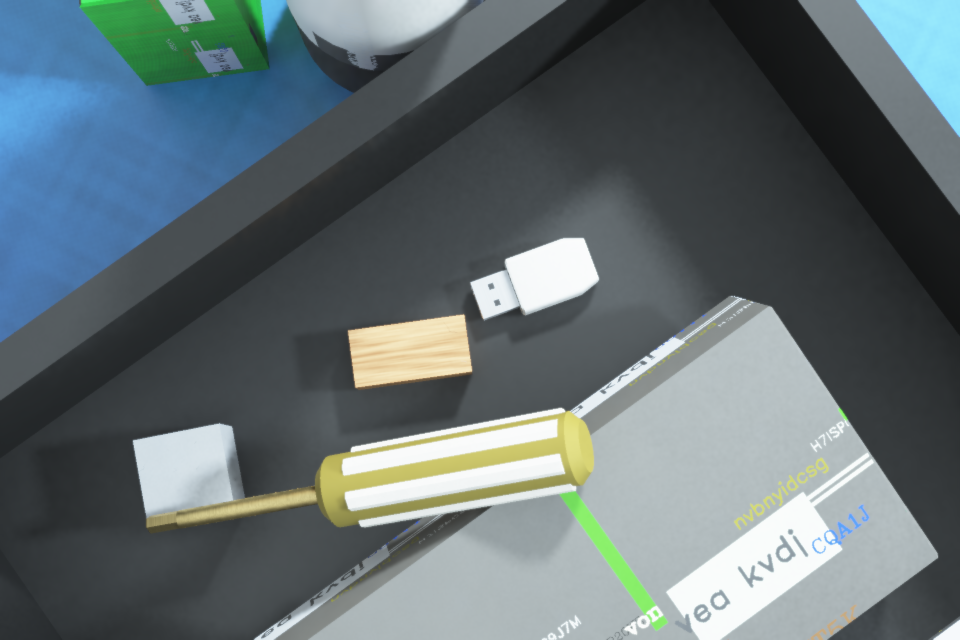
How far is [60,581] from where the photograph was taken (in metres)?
0.53

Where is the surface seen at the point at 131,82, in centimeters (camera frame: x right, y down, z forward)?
(-10.9, -7.4, 54.2)

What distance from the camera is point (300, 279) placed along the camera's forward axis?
0.53 meters

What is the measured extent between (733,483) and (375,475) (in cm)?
9.8

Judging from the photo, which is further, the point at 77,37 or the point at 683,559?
the point at 77,37

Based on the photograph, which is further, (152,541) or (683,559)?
(152,541)

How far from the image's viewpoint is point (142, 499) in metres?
0.53

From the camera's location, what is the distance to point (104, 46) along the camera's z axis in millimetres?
543

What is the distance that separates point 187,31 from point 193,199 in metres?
0.07

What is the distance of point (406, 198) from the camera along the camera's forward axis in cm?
53.6

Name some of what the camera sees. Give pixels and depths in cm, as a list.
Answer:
- cube (188, 469): 50.3 cm
- block (410, 352): 51.7 cm

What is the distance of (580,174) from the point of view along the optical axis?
53.6 centimetres

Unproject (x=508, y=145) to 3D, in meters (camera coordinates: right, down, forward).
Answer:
(0.009, -0.054, 0.537)

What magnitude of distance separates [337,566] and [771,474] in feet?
0.45

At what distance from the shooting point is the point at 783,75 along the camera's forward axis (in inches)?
20.54

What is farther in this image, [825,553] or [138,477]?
[138,477]

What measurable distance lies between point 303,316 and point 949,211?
0.635 feet

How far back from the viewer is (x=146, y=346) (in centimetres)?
52.0
